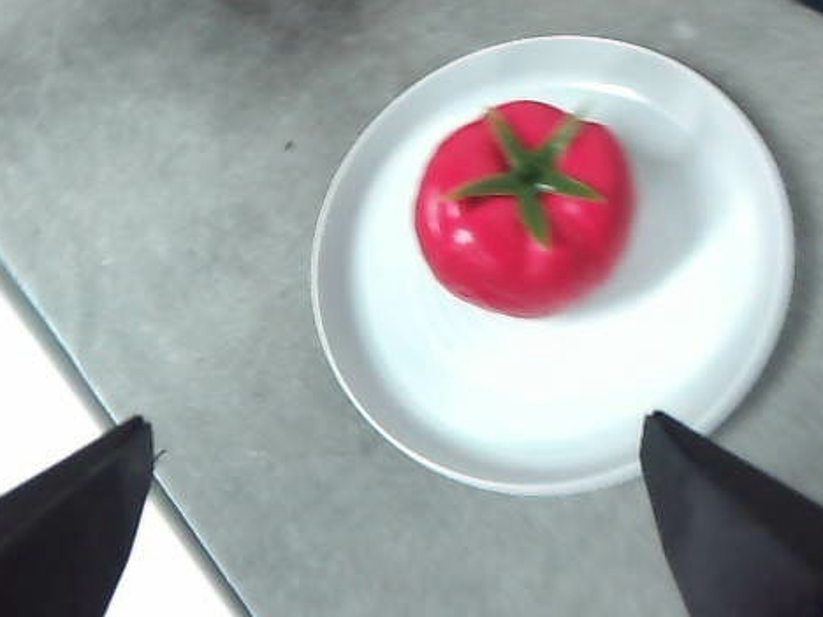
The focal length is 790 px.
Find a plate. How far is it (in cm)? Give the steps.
Pixel: (560, 412)
Edges: (342, 386), (762, 142)
Size in pixels = sqrt((762 - 342)^2 + (386 - 142)^2) = 486 px
True size ≈ 18.4 cm
Depth = focal length * true size / size in pixels = 790 * 18.4 / 486 = 29.9 cm
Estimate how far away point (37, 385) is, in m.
0.400
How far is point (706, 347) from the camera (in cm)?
28.7
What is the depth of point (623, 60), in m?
0.323
